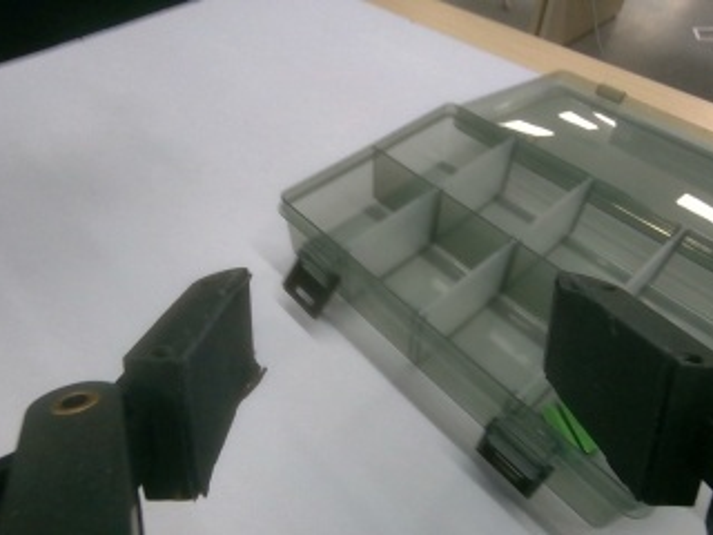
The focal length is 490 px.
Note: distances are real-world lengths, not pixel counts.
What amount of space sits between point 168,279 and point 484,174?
181 millimetres

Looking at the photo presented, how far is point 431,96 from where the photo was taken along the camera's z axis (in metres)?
0.368

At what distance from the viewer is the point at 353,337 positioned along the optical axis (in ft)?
0.770

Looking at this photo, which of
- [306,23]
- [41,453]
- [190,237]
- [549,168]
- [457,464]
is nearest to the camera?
[41,453]

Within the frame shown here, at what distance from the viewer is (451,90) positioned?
373 mm

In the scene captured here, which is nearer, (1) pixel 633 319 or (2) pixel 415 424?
(1) pixel 633 319

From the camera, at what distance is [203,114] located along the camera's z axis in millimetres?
362

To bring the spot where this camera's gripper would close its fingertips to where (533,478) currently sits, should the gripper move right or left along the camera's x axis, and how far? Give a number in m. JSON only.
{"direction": "right", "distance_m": 0.054}

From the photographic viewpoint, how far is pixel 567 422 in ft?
0.657

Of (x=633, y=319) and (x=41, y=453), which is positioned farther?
(x=633, y=319)

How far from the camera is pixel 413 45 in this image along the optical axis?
1.379 ft

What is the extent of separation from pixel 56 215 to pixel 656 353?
0.322 meters

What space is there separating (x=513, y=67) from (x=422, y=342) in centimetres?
28.9

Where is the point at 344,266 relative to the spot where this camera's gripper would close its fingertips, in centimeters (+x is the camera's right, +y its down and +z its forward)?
(-1.4, -0.7, 10.4)

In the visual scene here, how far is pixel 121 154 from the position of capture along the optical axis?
332mm

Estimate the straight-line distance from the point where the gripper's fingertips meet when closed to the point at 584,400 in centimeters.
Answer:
4.5

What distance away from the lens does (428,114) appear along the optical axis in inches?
11.33

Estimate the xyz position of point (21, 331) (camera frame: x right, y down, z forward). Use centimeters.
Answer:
(-16.9, 3.2, 24.2)

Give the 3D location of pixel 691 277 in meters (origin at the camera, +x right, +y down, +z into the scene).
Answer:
(0.173, 0.005, 0.249)

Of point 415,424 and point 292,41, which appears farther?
point 292,41

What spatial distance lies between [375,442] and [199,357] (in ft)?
0.484

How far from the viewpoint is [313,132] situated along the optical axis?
0.344m

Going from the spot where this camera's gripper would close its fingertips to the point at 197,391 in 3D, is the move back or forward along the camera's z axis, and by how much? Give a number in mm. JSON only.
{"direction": "back", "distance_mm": 42}

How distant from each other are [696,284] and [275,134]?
271mm

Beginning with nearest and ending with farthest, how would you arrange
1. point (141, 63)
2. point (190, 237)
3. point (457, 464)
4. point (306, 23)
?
point (457, 464)
point (190, 237)
point (141, 63)
point (306, 23)

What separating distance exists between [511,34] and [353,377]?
41.0 cm

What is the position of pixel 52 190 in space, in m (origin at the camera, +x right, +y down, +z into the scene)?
(-0.195, -0.049, 0.309)
